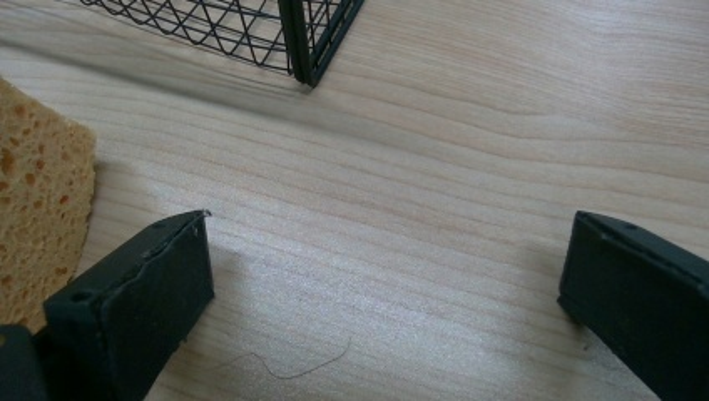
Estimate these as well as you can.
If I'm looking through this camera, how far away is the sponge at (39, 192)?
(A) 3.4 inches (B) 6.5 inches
A
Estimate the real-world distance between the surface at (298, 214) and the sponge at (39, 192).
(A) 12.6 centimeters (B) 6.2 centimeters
B
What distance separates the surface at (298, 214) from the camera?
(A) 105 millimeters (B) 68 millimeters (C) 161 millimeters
A
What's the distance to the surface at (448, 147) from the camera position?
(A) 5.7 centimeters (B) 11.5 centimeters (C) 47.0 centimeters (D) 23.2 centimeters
B
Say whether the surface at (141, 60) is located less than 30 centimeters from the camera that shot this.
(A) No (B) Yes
B
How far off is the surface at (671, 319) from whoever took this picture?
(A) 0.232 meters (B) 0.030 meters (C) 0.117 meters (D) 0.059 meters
D
